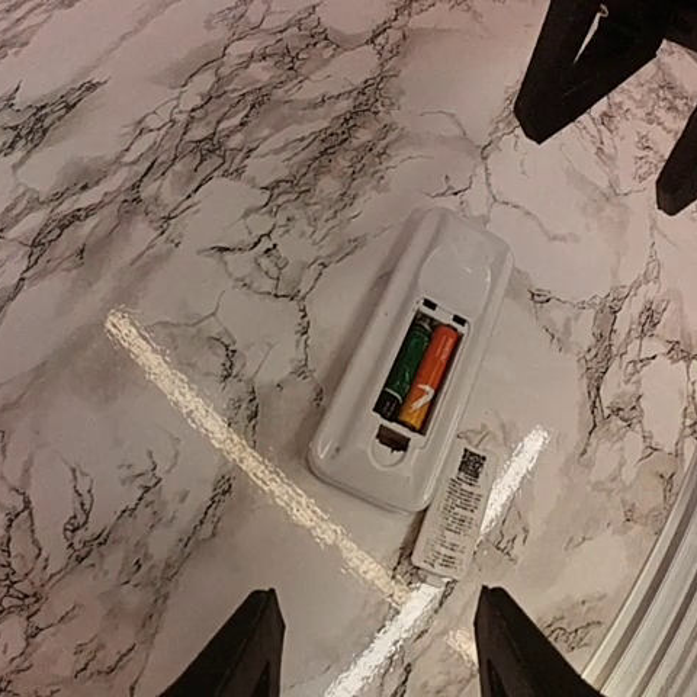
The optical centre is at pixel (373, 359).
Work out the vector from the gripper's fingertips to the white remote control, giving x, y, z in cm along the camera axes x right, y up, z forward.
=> (3.0, 8.4, 10.5)
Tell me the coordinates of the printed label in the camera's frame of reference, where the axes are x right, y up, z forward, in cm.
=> (3.4, -6.1, 19.0)
